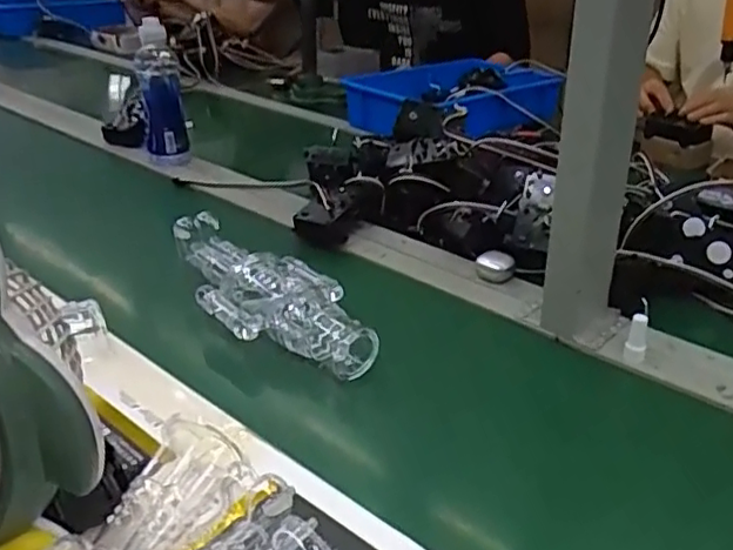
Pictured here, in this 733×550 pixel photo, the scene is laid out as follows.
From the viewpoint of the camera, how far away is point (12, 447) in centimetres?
40.9

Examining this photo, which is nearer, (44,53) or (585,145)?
(585,145)

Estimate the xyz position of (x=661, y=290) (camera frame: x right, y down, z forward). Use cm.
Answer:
(34.8, 1.9, 79.1)

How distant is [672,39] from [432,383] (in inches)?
39.67

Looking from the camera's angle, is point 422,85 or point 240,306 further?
point 422,85

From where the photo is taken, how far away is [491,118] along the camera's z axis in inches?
49.90

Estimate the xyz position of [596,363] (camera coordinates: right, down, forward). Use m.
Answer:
(0.240, 0.093, 0.708)

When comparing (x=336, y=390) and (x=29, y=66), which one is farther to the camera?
(x=29, y=66)

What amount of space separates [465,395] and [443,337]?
0.238 feet

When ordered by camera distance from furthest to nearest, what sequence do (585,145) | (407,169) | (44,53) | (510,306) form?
(44,53), (407,169), (510,306), (585,145)

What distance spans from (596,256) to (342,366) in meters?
0.279

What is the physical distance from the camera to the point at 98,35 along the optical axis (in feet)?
6.503

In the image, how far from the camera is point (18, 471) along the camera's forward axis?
0.417 metres

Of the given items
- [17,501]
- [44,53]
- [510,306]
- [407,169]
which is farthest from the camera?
[44,53]

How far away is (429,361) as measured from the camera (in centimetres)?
72.9

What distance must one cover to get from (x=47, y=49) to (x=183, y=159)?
4.141ft

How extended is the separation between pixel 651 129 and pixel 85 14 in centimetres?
176.5

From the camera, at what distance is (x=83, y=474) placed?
439 mm

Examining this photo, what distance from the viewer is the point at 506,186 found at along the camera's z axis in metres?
0.876

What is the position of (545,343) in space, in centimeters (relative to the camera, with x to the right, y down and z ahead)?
(18.9, 7.2, 71.8)

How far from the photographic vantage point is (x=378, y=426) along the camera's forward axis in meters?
0.752

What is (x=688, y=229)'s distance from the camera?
807 millimetres

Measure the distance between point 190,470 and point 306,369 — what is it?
0.600 ft
